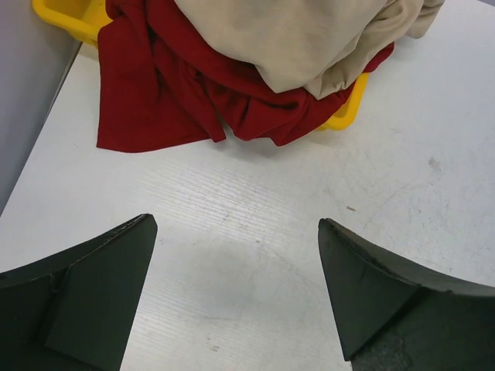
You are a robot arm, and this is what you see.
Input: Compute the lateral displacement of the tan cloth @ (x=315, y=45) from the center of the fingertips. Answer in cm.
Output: Best guess: 5.8 cm to the right.
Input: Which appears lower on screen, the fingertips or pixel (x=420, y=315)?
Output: Pixel (x=420, y=315) is lower in the camera image.
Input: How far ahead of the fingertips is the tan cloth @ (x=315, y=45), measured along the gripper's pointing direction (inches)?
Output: About 6.4 in, forward only.
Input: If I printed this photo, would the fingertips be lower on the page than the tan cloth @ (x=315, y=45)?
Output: Yes.
